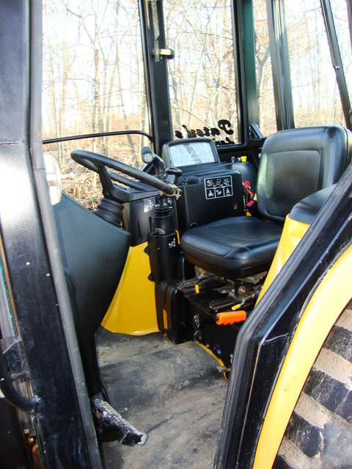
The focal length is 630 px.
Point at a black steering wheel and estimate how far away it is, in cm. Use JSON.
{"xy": [121, 168], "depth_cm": 241.4}
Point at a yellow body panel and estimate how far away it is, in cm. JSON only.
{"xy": [133, 297], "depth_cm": 315.6}
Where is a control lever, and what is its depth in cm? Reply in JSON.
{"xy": [154, 161], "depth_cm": 301.3}
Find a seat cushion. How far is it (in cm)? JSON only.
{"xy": [232, 246], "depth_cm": 263.3}
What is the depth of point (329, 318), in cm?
165.8
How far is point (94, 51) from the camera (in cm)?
383.8
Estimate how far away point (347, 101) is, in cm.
293.0
